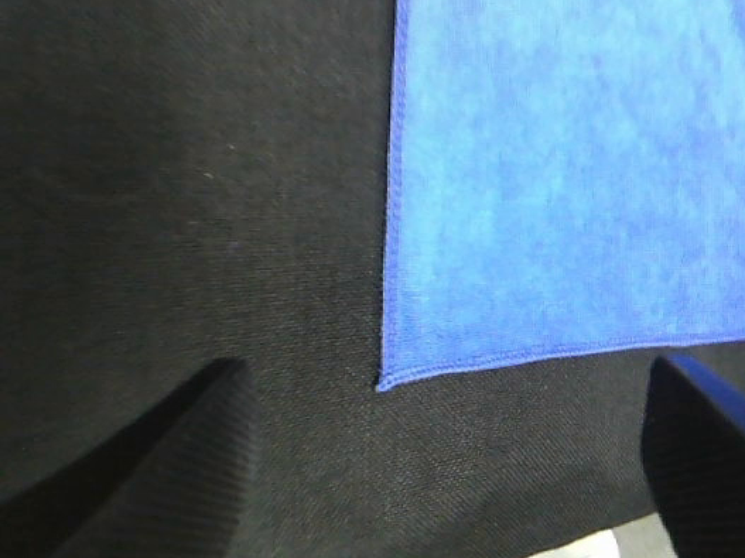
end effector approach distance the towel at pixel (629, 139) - 217 mm
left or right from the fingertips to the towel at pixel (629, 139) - right
